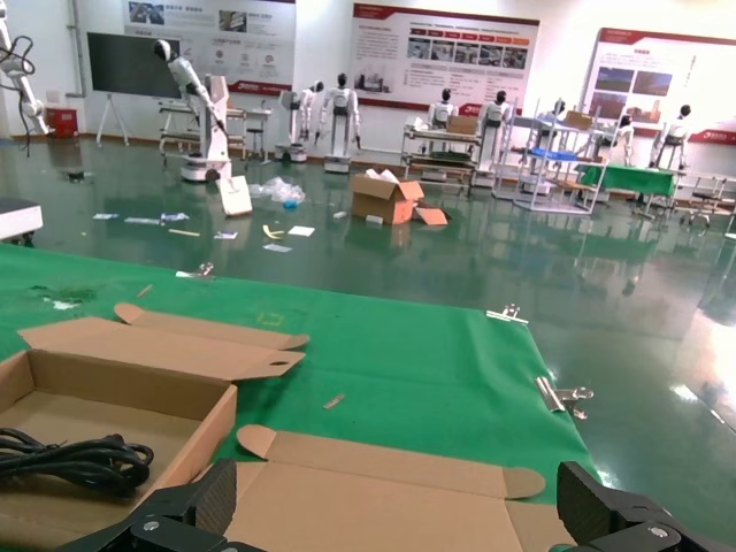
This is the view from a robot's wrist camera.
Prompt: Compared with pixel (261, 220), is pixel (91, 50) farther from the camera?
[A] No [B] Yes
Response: [B]

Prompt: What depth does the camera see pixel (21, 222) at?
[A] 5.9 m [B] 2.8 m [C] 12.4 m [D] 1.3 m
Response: [B]

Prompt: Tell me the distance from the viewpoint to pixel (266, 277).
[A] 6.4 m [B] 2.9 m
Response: [B]

